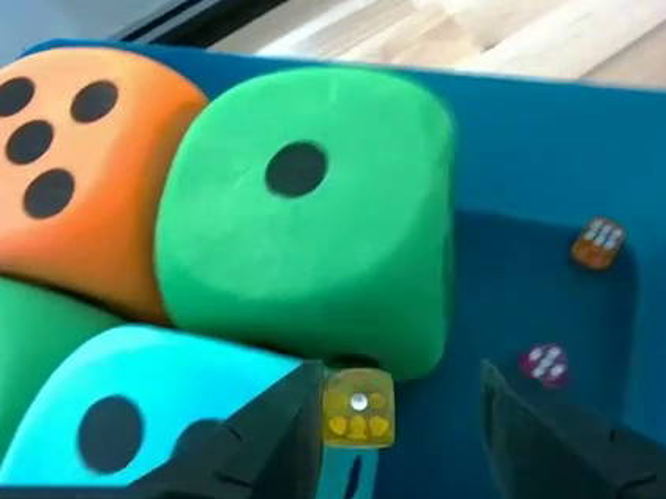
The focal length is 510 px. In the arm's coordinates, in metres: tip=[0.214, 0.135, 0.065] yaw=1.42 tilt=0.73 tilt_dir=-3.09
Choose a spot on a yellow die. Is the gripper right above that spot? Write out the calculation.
Yellow die: pixel (357, 406)
Going straight down, the gripper lands at: (426, 422)
Gap right in the image ≈ -0.009 m
Gap up in the image ≈ -0.006 m, after correcting for the viewing angle (in raw pixels, the point is above the landing spot)
Image right, in the arm's axes = (cos(yaw), sin(yaw)) = (cos(1.42), sin(1.42)) = (0.150, 0.989)
Image up, in the arm's axes = (-sin(yaw), cos(yaw)) = (-0.989, 0.150)
Move = gap right * image right + gap up * image up = -0.009 * (0.150, 0.989) + (-0.006) * (-0.989, 0.150) = (0.005, -0.010) m
Goal = tip + move = (0.214, 0.135) + (0.005, -0.010) = (0.219, 0.125) m
Length of the move = sqrt(0.005^2 + (-0.010)^2) = 0.011 m
Lined up (within 0.02 m)? 0.011 < 0.02, so yes
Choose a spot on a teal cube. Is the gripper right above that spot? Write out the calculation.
Teal cube: pixel (117, 427)
Going straight down, the gripper lands at: (426, 422)
Gap right in the image ≈ -0.067 m
Gap up in the image ≈ -0.009 m
Image right, in the arm's axes = (cos(yaw), sin(yaw)) = (cos(1.42), sin(1.42)) = (0.150, 0.989)
Image up, in the arm's axes = (-sin(yaw), cos(yaw)) = (-0.989, 0.150)
Move = gap right * image right + gap up * image up = -0.067 * (0.150, 0.989) + (-0.009) * (-0.989, 0.150) = (-0.001, -0.068) m
Goal = tip + move = (0.214, 0.135) + (-0.001, -0.068) = (0.213, 0.067) m
Length of the move = sqrt((-0.001)^2 + (-0.068)^2) = 0.068 m
Lined up (within 0.02 m)? 0.068 >= 0.02, so no
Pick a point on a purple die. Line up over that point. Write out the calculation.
Purple die: pixel (543, 367)
Going straight down, the gripper lands at: (426, 422)
Gap right in the image ≈ 0.041 m
Gap up in the image ≈ 0.016 m
Image right, in the arm's axes = (cos(yaw), sin(yaw)) = (cos(1.42), sin(1.42)) = (0.150, 0.989)
Image up, in the arm's axes = (-sin(yaw), cos(yaw)) = (-0.989, 0.150)
Move = gap right * image right + gap up * image up = 0.041 * (0.150, 0.989) + 0.016 * (-0.989, 0.150) = (-0.010, 0.043) m
Goal = tip + move = (0.214, 0.135) + (-0.010, 0.043) = (0.204, 0.178) m
Length of the move = sqrt((-0.010)^2 + 0.043^2) = 0.044 m
Lined up before the move (within 0.02 m)? 0.044 >= 0.02, so no
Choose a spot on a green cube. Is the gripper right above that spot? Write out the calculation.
Green cube: pixel (306, 221)
Going straight down, the gripper lands at: (426, 422)
Gap right in the image ≈ -0.023 m
Gap up in the image ≈ 0.041 m
Image right, in the arm's axes = (cos(yaw), sin(yaw)) = (cos(1.42), sin(1.42)) = (0.150, 0.989)
Image up, in the arm's axes = (-sin(yaw), cos(yaw)) = (-0.989, 0.150)
Move = gap right * image right + gap up * image up = -0.023 * (0.150, 0.989) + 0.041 * (-0.989, 0.150) = (-0.044, -0.017) m
Goal = tip + move = (0.214, 0.135) + (-0.044, -0.017) = (0.170, 0.118) m
Length of the move = sqrt((-0.044)^2 + (-0.017)^2) = 0.047 m
Lined up (within 0.02 m)? 0.047 >= 0.02, so no
